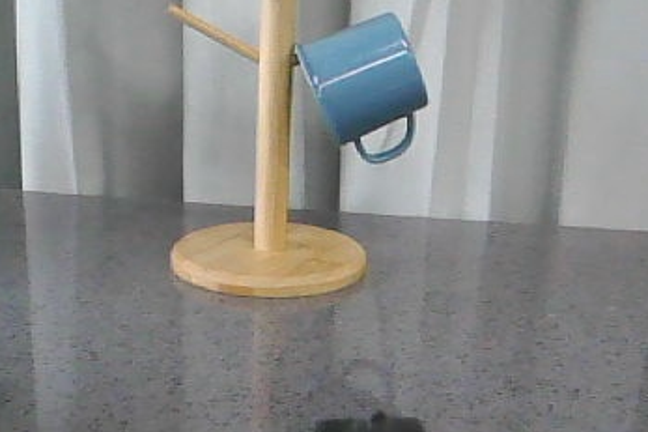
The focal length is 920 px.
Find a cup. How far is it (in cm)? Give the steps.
Location: (361, 70)
Opposite edges: (321, 111), (421, 74)
Size in the image = √((421 - 321)² + (111 - 74)²) = 107 px
Actual size ≈ 6.8 cm
Distance from the camera = focal length · actual size / size in the image = 920 · 6.8 / 107 = 58.5 cm
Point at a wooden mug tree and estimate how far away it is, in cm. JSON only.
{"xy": [266, 257], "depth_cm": 61.3}
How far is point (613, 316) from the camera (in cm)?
57.4
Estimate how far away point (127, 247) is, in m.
0.641
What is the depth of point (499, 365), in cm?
49.5
